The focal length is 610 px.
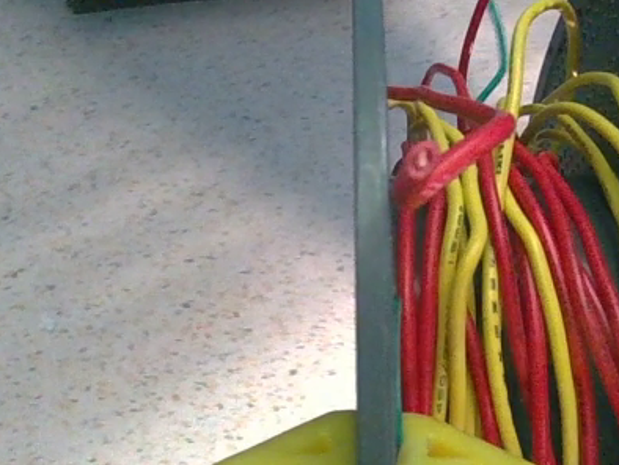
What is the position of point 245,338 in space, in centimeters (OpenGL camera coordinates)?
(-3.7, -6.3, -36.9)

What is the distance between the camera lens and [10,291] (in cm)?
34.4

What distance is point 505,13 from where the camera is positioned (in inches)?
18.35

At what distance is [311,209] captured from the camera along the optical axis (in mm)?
395

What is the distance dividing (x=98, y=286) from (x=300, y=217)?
0.411 feet

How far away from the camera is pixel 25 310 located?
1.130ft

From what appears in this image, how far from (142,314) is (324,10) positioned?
238mm

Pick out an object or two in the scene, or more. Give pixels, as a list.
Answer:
- spool (533, 277)

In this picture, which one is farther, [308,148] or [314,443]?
[308,148]

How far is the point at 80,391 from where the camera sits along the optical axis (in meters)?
0.34

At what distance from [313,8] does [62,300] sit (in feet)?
0.82

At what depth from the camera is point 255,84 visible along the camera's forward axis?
0.40m

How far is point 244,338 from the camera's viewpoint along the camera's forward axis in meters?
0.37

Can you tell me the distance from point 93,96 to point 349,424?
338mm

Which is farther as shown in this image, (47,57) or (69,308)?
(47,57)

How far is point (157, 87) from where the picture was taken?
38.7cm

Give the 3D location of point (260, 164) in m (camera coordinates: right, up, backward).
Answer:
(-0.030, 0.043, -0.393)

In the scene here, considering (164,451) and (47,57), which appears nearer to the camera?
(164,451)
